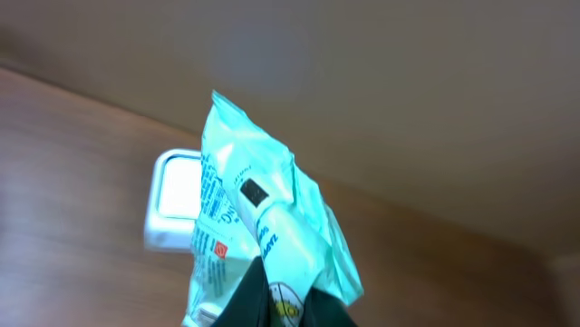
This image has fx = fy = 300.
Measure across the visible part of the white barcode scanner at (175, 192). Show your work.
True size ≈ 14.5 cm
Opposite edges: (166, 251), (183, 149)
Size in pixels = √((183 − 166)² + (251 − 149)²) = 103 px
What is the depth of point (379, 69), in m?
0.35
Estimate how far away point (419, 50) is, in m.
0.33
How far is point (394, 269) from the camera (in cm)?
52.0
